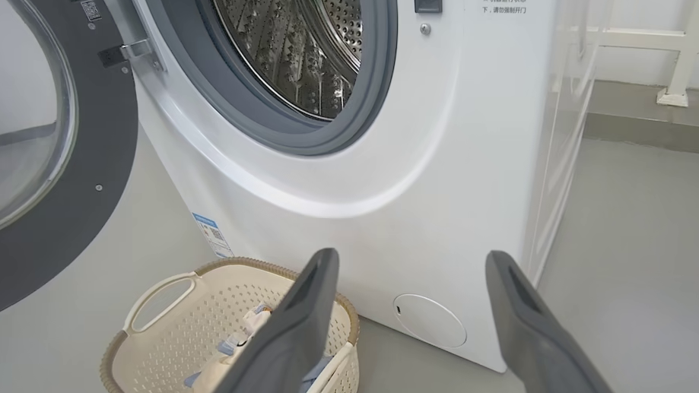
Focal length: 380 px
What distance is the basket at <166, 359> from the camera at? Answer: 20.4 in
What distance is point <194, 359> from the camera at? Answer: 21.5 in
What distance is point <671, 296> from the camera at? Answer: 19.7 in
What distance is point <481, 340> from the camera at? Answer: 16.9 in
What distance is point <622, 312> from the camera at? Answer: 19.7 in
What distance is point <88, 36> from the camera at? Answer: 17.7 in
